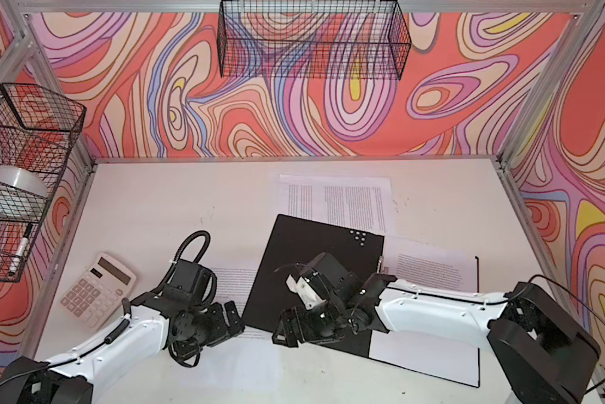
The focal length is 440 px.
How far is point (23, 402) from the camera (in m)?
0.466
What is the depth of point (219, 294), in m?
0.968
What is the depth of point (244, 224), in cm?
109.7
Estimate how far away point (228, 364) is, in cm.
88.2
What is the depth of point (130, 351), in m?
0.546
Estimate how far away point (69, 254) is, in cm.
103.3
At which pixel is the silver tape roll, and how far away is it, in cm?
(18, 191), 70.8 cm
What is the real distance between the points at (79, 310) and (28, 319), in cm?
15.1
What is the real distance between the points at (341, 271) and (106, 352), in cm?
37.4
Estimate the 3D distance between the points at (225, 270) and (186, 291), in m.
0.303
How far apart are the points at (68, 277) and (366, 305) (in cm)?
70.1
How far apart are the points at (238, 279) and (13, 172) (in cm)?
49.6
